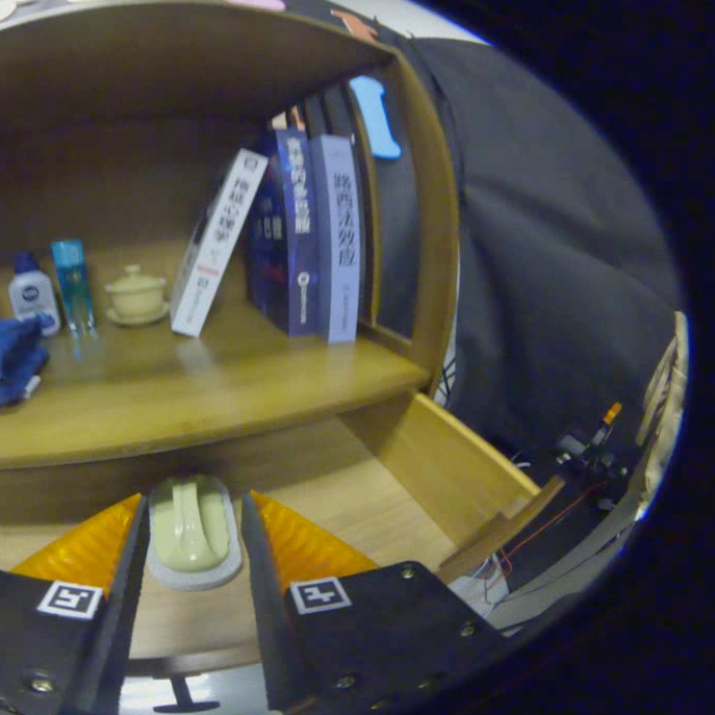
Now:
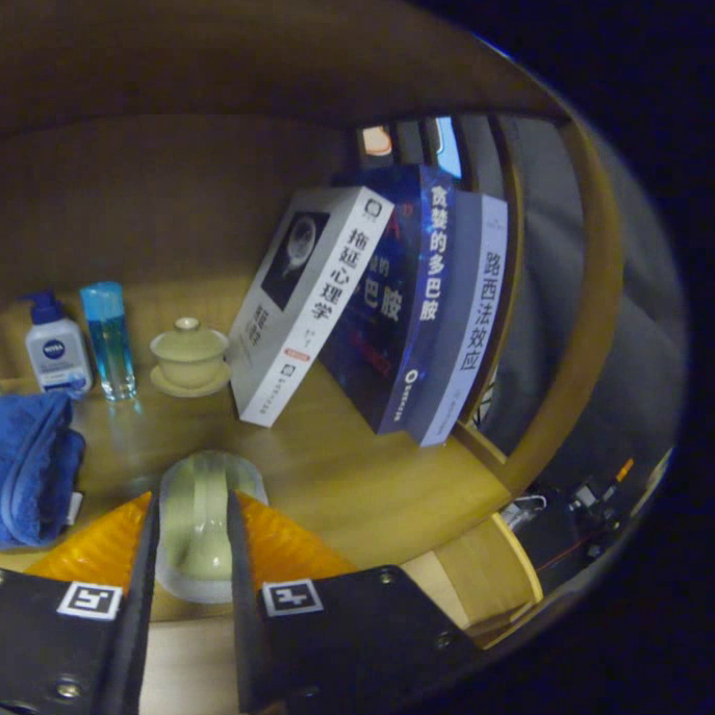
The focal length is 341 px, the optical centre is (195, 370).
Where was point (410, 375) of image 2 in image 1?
[301, 278]
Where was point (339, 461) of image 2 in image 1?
[251, 349]
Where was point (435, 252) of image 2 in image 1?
[297, 182]
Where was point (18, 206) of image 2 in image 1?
[7, 196]
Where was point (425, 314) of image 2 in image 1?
[299, 228]
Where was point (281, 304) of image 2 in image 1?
[198, 242]
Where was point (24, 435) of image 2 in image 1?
[2, 328]
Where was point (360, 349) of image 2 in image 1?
[268, 274]
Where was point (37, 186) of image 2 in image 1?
[22, 181]
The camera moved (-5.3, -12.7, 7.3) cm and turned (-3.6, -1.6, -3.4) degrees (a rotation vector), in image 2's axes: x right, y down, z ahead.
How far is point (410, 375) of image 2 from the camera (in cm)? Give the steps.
In image 1: (301, 278)
Lens distortion: too large to triangulate
Depth by eye ≈ 24.5 cm
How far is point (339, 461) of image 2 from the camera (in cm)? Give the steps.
In image 1: (251, 349)
Lens distortion: too large to triangulate
Depth by eye ≈ 25.3 cm
